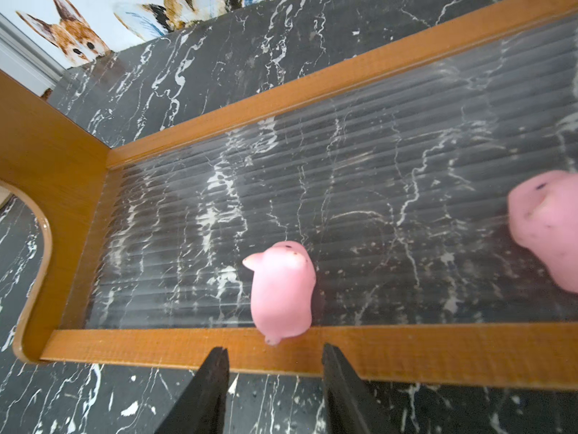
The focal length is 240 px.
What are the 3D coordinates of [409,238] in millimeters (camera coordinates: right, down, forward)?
(68, 11, 141)

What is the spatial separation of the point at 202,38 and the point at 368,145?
282 mm

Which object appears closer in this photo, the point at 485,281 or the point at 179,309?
the point at 485,281

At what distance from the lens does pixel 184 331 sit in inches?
5.82

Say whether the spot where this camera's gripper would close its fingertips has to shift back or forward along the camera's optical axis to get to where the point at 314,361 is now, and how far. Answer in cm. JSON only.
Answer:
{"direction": "forward", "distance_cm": 2.3}

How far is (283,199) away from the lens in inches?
6.97

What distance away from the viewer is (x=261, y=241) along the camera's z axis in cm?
17.0

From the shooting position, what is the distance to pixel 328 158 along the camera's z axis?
17.7 cm

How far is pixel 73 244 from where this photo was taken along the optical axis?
198mm

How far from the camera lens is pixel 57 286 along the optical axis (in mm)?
182

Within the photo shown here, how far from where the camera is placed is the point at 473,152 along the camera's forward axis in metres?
0.148

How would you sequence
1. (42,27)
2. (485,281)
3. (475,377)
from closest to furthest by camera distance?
1. (475,377)
2. (485,281)
3. (42,27)

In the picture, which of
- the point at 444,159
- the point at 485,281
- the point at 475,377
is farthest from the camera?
the point at 444,159

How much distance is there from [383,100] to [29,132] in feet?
0.897

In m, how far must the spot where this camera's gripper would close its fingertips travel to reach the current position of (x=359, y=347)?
0.043

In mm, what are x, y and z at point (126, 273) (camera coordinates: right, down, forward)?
(-140, 46, 200)

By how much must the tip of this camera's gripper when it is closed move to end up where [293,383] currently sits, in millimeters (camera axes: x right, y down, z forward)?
(7, 35, 39)

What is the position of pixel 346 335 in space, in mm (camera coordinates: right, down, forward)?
(27, 53, 118)

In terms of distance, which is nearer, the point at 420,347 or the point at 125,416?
the point at 420,347

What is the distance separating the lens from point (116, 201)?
231mm

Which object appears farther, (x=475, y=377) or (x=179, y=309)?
(x=179, y=309)

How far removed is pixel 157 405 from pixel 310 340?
11.6cm

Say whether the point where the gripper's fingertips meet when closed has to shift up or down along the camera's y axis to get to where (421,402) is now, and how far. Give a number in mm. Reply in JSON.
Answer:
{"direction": "down", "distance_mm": 29}

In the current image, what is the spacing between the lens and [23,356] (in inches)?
6.30

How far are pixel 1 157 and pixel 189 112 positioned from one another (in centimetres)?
15.4

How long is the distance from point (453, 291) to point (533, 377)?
38 millimetres

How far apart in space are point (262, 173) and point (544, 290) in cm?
16.9
